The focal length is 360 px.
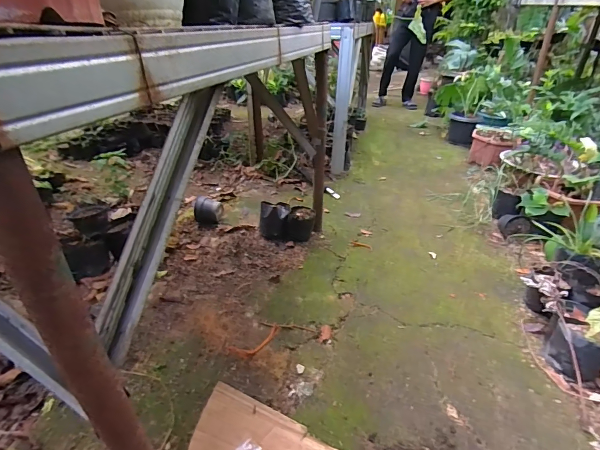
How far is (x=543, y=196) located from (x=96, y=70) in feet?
5.829

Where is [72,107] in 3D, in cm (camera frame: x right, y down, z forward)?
(-20.4, -10.6, 31.9)

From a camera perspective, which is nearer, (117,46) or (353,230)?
(117,46)

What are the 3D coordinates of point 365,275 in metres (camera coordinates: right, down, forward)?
(0.246, 0.190, 1.347)

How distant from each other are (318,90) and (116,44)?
105.9 cm

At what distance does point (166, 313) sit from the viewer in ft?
3.702

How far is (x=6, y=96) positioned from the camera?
0.259m

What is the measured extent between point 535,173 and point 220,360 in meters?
1.644

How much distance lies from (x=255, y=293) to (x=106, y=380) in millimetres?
821

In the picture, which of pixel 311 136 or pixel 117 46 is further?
pixel 311 136

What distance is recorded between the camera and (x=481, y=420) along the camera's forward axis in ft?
2.829

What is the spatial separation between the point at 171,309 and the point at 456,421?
87.1 cm

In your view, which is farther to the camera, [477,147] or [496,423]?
[477,147]

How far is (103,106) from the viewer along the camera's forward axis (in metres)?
0.345

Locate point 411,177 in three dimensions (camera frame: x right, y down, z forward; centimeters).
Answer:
(67.6, -29.1, 215.9)

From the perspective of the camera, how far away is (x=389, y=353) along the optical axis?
1.043 meters

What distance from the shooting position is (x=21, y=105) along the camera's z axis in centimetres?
27.3

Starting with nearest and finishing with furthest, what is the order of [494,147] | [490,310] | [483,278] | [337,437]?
[337,437], [490,310], [483,278], [494,147]

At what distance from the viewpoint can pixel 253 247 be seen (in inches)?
57.25

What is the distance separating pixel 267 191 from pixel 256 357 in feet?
3.540

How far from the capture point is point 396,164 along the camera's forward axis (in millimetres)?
2350

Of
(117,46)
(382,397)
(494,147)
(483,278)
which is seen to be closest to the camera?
(117,46)

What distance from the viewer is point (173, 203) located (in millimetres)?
525
